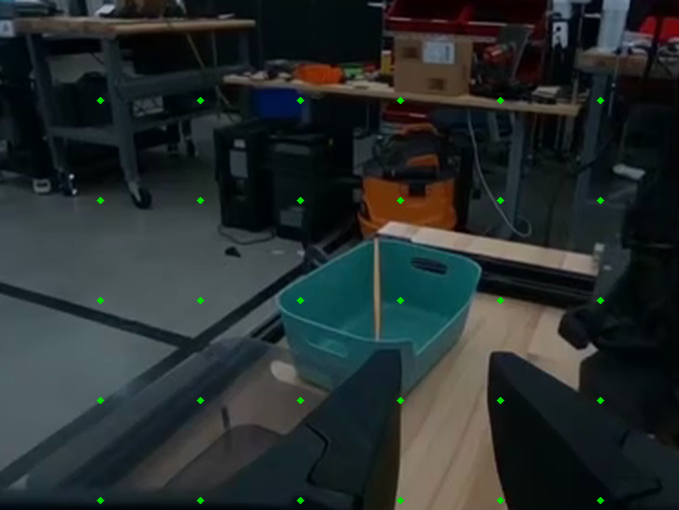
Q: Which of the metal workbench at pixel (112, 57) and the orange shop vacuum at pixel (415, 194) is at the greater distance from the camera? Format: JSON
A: {"answer": "metal workbench"}
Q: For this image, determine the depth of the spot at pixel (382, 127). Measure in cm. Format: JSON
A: {"answer_cm": 353}
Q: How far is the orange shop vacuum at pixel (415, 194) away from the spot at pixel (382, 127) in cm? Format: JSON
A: {"answer_cm": 92}
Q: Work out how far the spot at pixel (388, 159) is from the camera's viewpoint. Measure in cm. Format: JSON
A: {"answer_cm": 287}
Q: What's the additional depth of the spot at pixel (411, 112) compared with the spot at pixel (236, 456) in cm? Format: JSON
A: {"answer_cm": 288}
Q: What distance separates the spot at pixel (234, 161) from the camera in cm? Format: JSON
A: {"answer_cm": 322}
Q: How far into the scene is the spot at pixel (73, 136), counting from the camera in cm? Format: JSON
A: {"answer_cm": 371}
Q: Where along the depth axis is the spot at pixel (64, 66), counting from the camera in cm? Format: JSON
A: {"answer_cm": 384}
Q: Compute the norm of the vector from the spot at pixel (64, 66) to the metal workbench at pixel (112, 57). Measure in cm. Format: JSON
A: {"answer_cm": 60}
